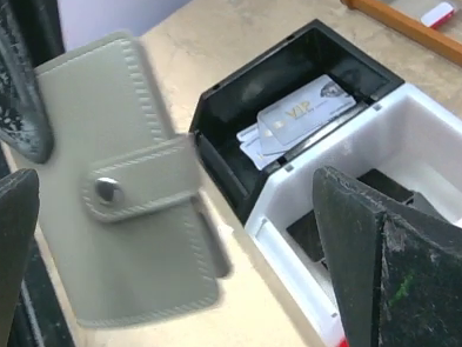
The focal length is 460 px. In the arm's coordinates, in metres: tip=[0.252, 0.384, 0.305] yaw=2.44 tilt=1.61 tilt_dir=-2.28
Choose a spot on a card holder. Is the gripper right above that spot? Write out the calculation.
Card holder: pixel (135, 247)
Where the gripper would land: (193, 204)
Offset right in the image: about -0.027 m
Offset up in the image: about -0.007 m
Image right, in the arm's axes = (cos(yaw), sin(yaw)) = (cos(2.44), sin(2.44)) = (-0.764, 0.645)
Image up, in the arm's axes = (-sin(yaw), cos(yaw)) = (-0.645, -0.764)
Move = offset right * image right + offset up * image up = -0.027 * (-0.764, 0.645) + (-0.007) * (-0.645, -0.764) = (0.025, -0.012) m
Goal = tip + move = (0.252, 0.384) + (0.025, -0.012) = (0.277, 0.372) m
Distance to move = sqrt(0.025^2 + (-0.012)^2) = 0.028 m
Lined up (within 0.02 m)? 0.028 >= 0.02, so no
